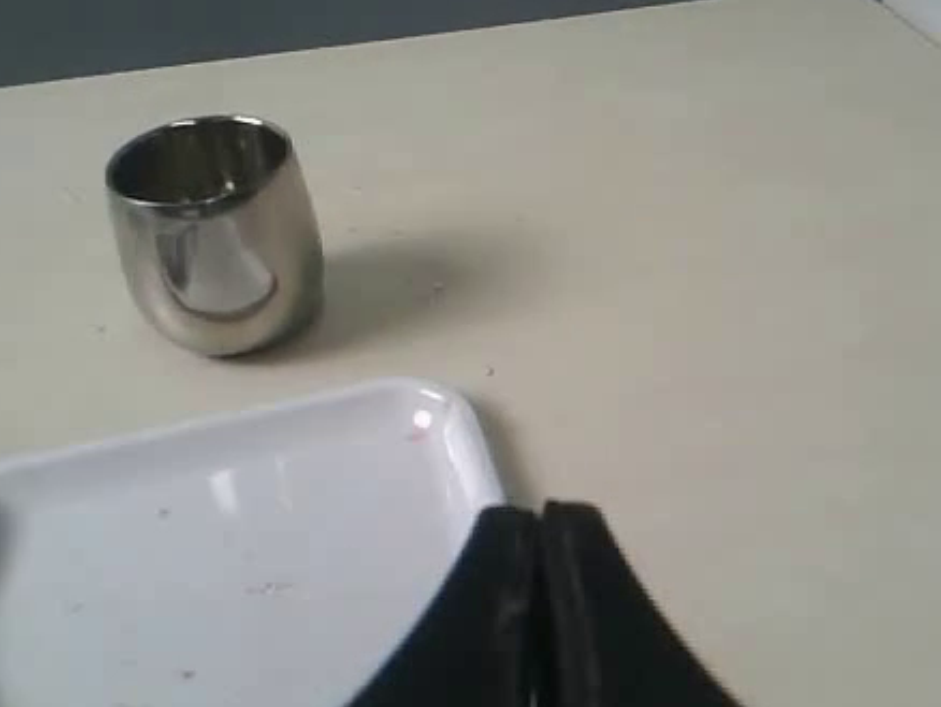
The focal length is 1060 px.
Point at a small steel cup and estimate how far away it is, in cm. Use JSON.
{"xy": [218, 239], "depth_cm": 37.0}
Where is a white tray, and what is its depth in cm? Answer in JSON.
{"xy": [190, 589], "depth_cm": 32.3}
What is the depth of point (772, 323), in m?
0.412
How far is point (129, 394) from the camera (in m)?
0.396
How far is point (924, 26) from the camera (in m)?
0.625
